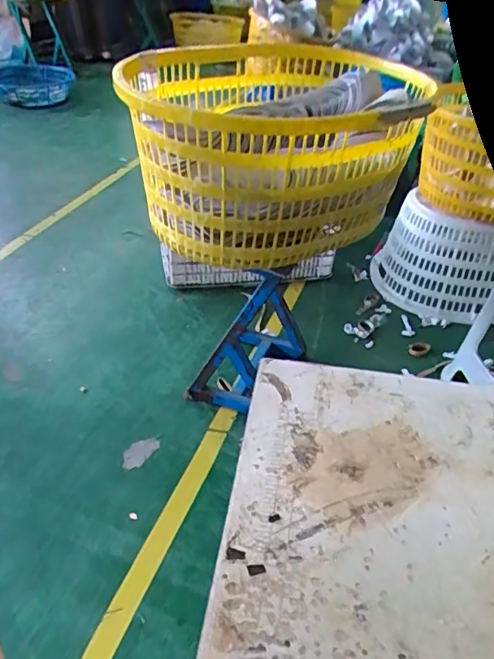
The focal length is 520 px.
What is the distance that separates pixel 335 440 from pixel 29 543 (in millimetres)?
907

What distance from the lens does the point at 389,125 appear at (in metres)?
0.810

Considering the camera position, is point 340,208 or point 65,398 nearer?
point 340,208

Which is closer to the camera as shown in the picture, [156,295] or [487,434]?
[487,434]

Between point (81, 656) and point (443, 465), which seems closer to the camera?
point (443, 465)

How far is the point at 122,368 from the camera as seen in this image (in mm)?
1387

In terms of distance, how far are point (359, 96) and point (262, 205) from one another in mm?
413

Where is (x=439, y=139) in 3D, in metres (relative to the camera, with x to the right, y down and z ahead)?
(0.517, -0.508, 1.383)

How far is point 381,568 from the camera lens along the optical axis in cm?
28.7

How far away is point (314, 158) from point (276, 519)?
60.7cm

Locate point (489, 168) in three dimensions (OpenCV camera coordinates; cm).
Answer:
(62.7, -41.7, 133.5)

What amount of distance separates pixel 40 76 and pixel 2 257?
45.63 inches

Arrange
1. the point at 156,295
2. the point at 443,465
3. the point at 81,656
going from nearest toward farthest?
the point at 443,465 < the point at 81,656 < the point at 156,295

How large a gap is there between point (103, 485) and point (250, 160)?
76.0 centimetres

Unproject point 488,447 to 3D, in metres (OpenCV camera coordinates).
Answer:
(0.164, 0.080, 0.351)

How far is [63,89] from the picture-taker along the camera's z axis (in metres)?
2.382

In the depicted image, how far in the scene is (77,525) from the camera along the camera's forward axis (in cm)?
105.3

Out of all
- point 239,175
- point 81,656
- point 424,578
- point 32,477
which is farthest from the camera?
point 32,477

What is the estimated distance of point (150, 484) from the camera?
3.697 feet

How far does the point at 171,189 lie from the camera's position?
0.828m

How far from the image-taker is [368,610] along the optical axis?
270 millimetres

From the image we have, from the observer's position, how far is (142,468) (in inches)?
45.71

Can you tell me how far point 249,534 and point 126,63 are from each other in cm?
80.8
